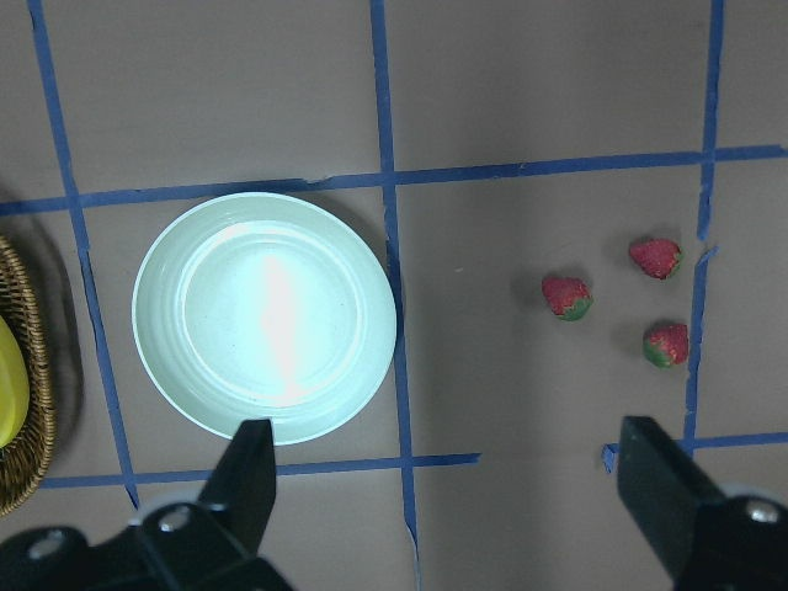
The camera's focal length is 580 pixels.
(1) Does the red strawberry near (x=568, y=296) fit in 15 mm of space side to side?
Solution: No
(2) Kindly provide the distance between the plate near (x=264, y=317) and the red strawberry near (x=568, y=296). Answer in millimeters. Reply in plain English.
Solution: Approximately 233 mm.
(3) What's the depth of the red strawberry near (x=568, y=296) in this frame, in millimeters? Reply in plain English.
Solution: I'd estimate 427 mm.
